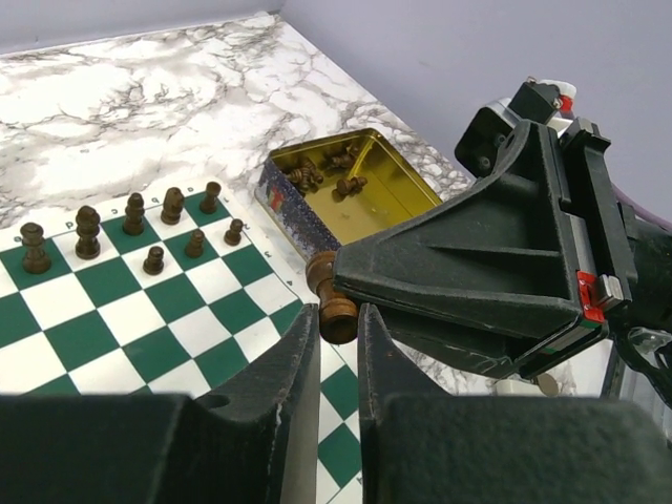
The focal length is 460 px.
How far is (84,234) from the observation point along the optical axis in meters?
0.35

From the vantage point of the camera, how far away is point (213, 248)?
43.0cm

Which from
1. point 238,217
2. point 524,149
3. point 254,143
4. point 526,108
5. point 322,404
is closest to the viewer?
point 524,149

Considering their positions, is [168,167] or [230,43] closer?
[168,167]

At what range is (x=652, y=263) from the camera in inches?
6.88

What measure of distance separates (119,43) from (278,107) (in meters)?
0.20

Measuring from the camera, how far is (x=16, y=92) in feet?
1.48

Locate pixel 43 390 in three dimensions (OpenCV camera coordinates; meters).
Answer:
(-0.195, 0.092, 0.312)

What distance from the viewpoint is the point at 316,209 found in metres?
0.51

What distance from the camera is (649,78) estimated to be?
0.53m

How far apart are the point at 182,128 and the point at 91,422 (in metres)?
0.52

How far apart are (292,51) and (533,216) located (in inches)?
23.98

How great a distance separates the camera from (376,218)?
54.0 cm

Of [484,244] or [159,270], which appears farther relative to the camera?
[159,270]

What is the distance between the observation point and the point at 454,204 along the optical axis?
17.2 cm

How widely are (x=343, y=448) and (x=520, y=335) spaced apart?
248 millimetres

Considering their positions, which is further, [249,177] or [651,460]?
[249,177]

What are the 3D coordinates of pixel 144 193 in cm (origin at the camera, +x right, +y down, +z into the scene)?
(-17.9, -5.5, 43.8)

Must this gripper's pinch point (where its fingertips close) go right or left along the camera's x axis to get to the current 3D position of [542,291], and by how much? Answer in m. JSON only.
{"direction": "right", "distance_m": 0.073}

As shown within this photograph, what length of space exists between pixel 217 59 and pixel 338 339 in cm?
56.6

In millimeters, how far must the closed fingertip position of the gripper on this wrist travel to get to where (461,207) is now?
66

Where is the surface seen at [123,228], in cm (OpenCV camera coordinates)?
(-18.3, -2.0, 40.3)

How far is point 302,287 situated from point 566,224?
0.994ft

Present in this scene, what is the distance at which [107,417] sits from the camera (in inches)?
1.35

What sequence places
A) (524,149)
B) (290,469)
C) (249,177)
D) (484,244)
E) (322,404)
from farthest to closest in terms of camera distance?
(249,177)
(322,404)
(524,149)
(484,244)
(290,469)

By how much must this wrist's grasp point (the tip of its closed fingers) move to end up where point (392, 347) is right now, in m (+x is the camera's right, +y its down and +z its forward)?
(0.011, 0.001, -0.044)

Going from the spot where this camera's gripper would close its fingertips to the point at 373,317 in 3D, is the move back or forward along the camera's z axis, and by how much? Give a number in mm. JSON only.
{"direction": "back", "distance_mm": 21}
